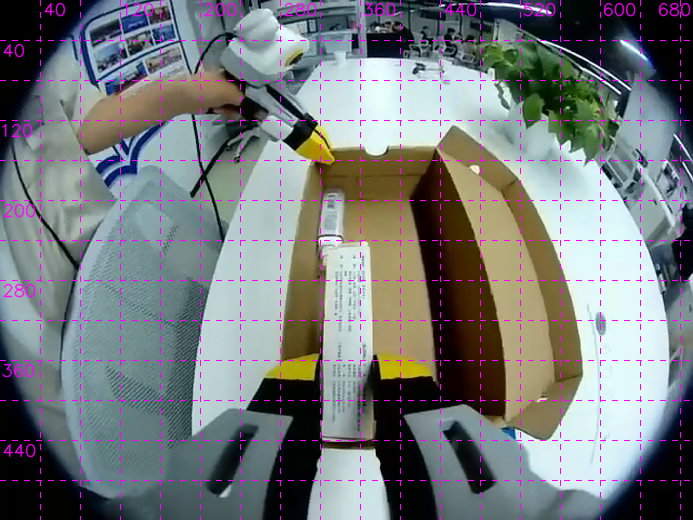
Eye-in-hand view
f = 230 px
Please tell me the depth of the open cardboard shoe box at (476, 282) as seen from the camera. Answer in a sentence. The depth is 17 cm.
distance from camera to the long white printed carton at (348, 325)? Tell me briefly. 12 cm or so.
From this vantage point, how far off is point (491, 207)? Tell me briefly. 23 cm.
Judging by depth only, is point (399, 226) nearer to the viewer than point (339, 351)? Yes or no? no
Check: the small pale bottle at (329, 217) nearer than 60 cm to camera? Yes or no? yes
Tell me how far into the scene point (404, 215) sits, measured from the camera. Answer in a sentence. I'd say 30 cm.
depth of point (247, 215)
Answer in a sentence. I'd say 33 cm.
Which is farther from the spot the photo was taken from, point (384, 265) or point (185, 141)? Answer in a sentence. That would be point (185, 141).
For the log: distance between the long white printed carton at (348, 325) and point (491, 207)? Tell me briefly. Just about 23 cm.
